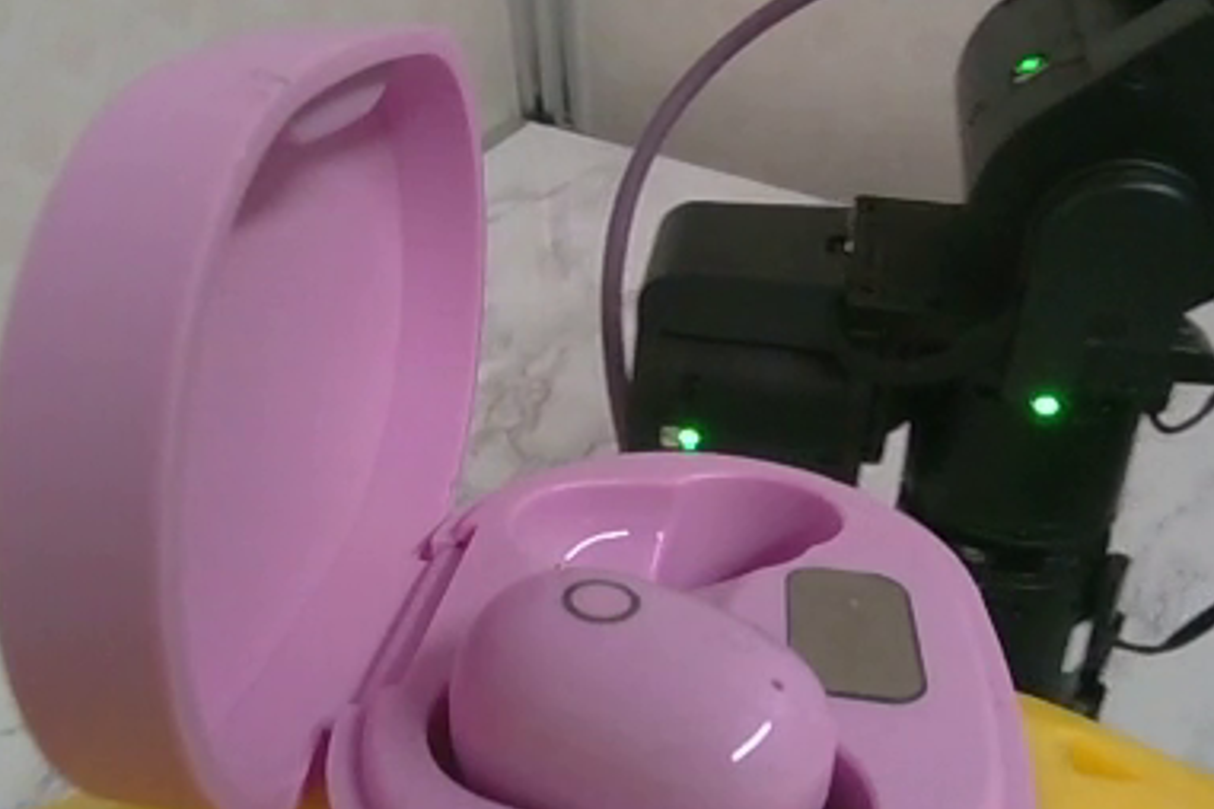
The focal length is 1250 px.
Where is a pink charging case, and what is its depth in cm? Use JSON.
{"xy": [243, 581], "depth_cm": 7.5}
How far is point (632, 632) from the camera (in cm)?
6.4
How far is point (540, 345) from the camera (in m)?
0.66
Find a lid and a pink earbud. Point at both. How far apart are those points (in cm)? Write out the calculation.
Lid: pixel (243, 326), depth ≈ 7.5 cm
Pink earbud: pixel (632, 711), depth ≈ 6.1 cm
Difference across the image ≈ 3.1 cm
Depth difference = 7.5 − 6.1 = 1.4 cm
Distance = √(difference across the image² + depth difference²) = √(3.1² + 1.4²) = 3.4 cm
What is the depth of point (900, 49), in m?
0.77
